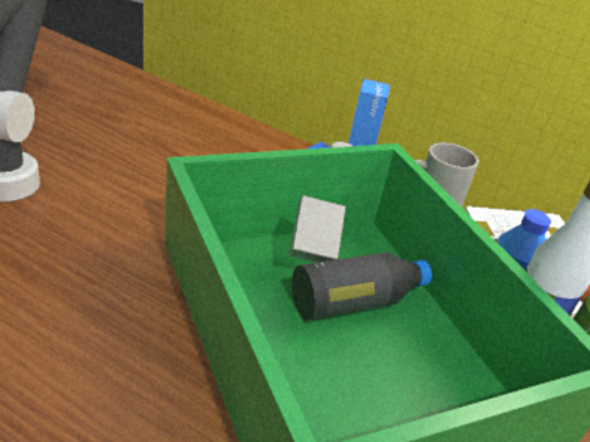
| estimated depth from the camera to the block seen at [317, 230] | 68.4 cm |
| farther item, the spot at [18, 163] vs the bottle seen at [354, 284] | The spot at [18, 163] |
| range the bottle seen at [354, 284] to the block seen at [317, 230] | 7.9 cm |
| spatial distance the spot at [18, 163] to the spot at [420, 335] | 52.8 cm |
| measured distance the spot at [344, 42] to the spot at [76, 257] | 77.7 cm |
